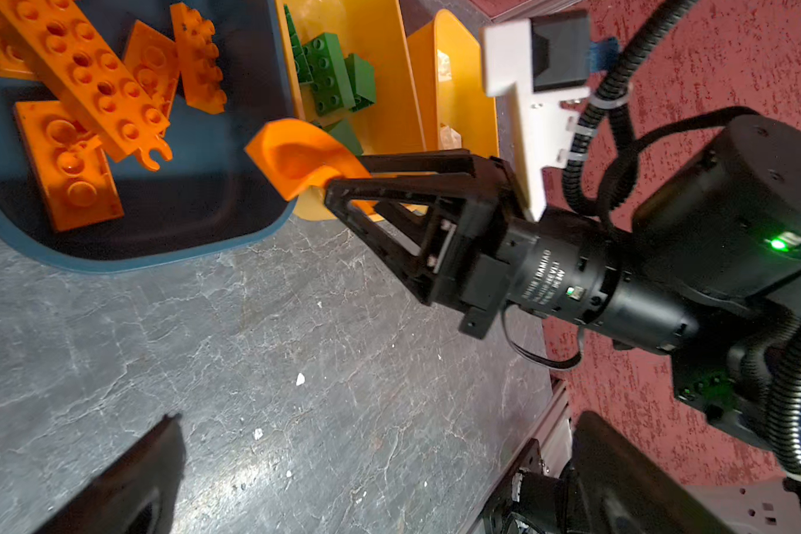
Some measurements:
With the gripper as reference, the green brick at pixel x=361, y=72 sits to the left.
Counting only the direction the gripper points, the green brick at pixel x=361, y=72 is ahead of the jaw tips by 34.4 centimetres.
